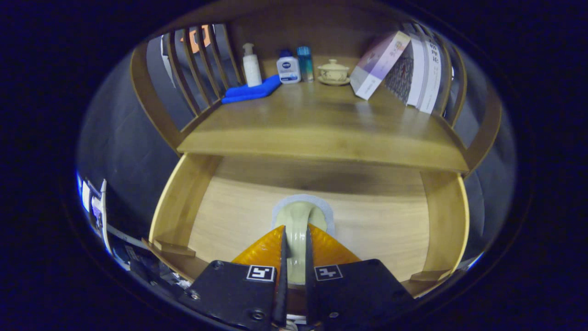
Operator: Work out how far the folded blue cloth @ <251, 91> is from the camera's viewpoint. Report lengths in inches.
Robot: It's roughly 12.0 inches from the lens.
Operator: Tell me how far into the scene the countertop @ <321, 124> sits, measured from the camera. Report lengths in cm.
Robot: Roughly 20.6 centimetres.
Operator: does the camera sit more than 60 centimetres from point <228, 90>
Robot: no
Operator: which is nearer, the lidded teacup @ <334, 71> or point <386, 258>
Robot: It looks like point <386, 258> is nearer.
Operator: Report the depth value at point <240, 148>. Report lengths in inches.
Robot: It's roughly 7.6 inches from the lens.
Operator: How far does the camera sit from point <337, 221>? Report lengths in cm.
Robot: Estimated at 23.2 centimetres.
